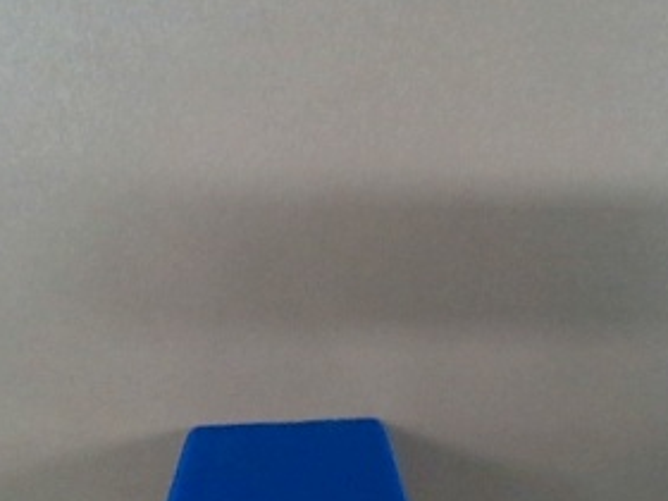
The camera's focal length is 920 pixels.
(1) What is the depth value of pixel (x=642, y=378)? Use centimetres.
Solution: 21 centimetres
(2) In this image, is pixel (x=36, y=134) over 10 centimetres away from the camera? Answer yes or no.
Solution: yes
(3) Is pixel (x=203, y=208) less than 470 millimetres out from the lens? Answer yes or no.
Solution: yes
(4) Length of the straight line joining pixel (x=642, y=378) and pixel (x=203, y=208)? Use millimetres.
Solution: 108 millimetres
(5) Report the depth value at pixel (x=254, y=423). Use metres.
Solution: 0.21 metres
